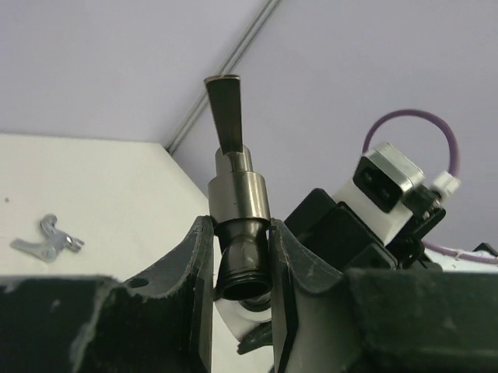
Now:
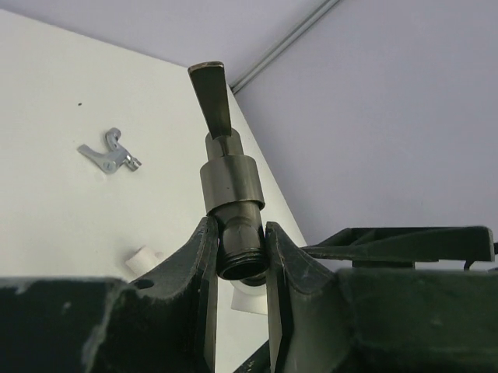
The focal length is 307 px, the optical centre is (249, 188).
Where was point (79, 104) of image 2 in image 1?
[6, 200]
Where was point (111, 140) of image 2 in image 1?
[47, 227]
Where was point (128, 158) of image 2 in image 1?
[69, 240]
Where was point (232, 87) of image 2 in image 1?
[167, 148]
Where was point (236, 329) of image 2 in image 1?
out of view
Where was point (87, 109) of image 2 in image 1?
[16, 203]
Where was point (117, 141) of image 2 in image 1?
[53, 227]
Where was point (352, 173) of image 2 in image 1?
[298, 199]
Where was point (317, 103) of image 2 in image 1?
[249, 144]
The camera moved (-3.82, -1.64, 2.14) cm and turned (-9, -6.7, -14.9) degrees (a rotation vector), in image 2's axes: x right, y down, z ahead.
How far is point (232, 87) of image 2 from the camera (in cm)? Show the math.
In image 1: (167, 148)
Lens distortion: small
With the camera's turn undone = (167, 148) rotated by (9, 6.7, 14.9) degrees = (221, 84)
Shift in x = 221 - 232 = -11 px
Pixels from centre = 221 - 249 = -28 px
Depth = (focal length × move right - pixels from centre × move ahead) / shift = (307 × (-3.82) - (-28) × 2.14) / (-11) = (-1172.74 - (-59.92)) / (-11) = -1112.82 / (-11) = 101.2 cm
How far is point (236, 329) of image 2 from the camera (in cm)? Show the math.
In image 1: out of view, so can't triangulate
Estimated depth ≈ 54.7 cm
